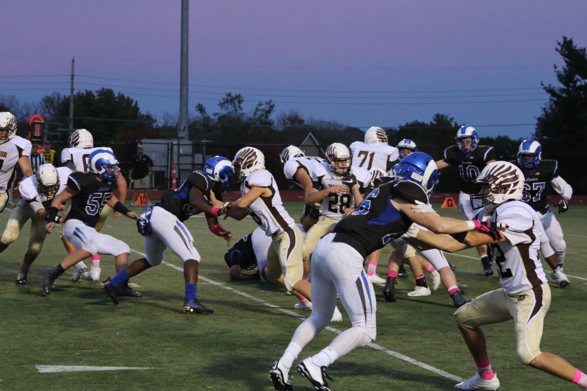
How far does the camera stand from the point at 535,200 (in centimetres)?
1814

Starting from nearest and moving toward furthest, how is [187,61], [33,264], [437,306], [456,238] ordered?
[456,238], [437,306], [33,264], [187,61]

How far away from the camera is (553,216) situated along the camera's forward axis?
1922 cm

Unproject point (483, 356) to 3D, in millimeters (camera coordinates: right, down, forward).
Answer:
(1258, 1066, 9437)

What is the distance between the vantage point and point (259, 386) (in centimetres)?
955

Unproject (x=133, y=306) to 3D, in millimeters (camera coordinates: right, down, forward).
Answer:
(-1699, 1181, 15078)

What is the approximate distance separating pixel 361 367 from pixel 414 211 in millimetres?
1978

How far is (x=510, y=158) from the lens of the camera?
2087 inches

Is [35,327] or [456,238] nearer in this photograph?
[456,238]

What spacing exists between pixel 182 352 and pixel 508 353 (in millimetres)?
2626

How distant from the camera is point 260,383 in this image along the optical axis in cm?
967

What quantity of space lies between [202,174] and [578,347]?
4.51 m

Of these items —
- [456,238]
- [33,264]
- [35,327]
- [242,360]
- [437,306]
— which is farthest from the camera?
[33,264]

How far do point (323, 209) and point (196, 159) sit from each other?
142 feet

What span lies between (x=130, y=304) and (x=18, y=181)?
1729 inches

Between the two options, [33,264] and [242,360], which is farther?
[33,264]

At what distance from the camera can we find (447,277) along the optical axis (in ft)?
48.4

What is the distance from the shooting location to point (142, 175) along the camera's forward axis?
43.5 meters

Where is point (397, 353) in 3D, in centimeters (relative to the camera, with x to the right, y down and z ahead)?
(83, 126, 1137)

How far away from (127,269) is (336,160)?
2.47 m

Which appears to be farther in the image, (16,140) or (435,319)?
(16,140)

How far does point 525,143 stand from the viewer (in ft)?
57.7

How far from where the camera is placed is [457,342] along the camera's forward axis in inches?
481
